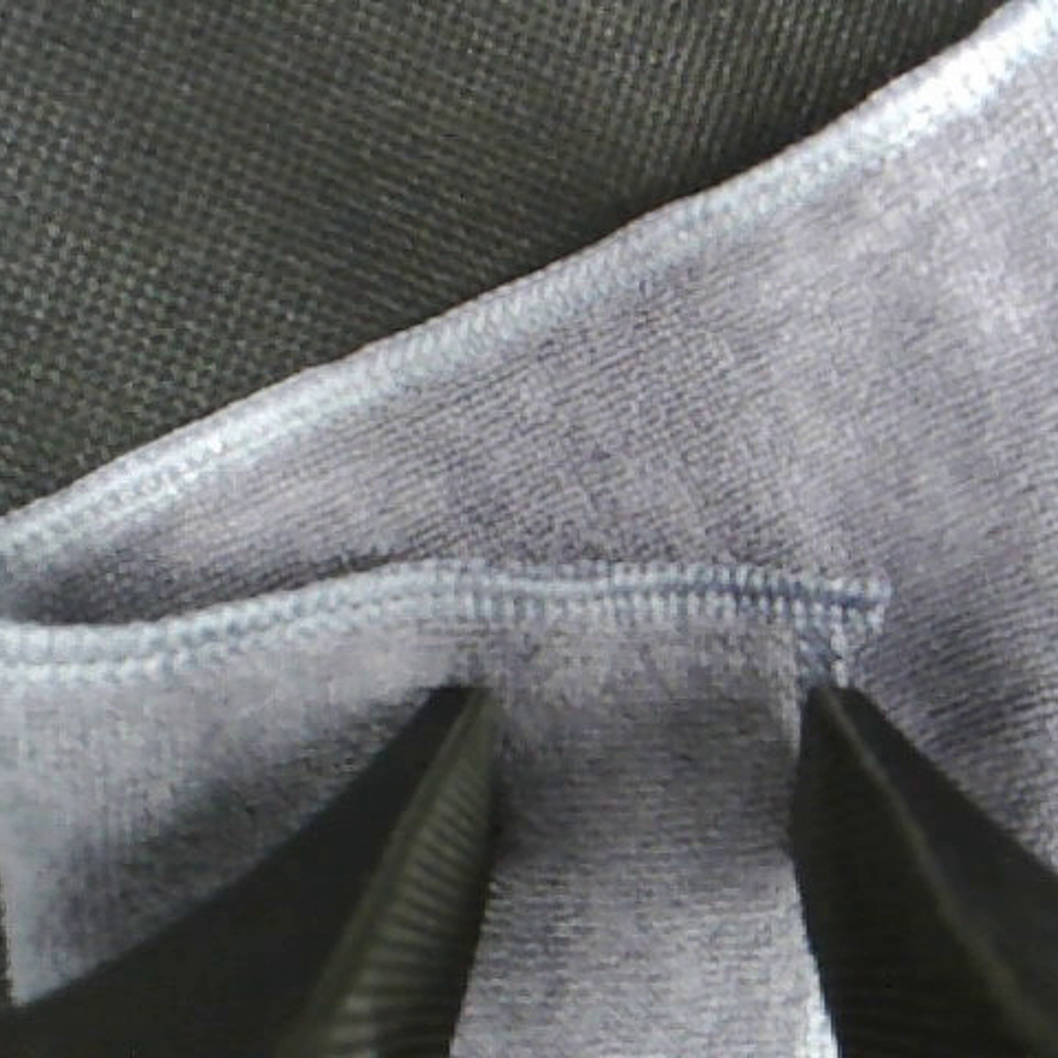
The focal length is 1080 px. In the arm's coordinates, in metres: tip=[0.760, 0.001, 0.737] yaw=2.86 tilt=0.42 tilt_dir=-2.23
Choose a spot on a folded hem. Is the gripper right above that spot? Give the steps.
Folded hem: at (609, 591)
Where the gripper would land: (640, 757)
Gap right in the picture ≈ -0.004 m
Gap up in the picture ≈ 0.019 m
Picture right, in the arm's axes = (cos(yaw), sin(yaw)) = (cos(2.86), sin(2.86)) = (-0.961, 0.278)
Picture up, in the arm's axes = (-sin(yaw), cos(yaw)) = (-0.278, -0.961)
Move = gap right × picture right + gap up × picture up = -0.004 × (-0.961, 0.278) + 0.019 × (-0.278, -0.961) = (-0.001, -0.019) m
Goal = tip + move = (0.760, 0.001) + (-0.001, -0.019) = (0.759, -0.018) m
Length of the move = √((-0.001)² + (-0.019)²) = 0.019 m
Lined up (within 0.02 m)? 0.019 < 0.02, so yes
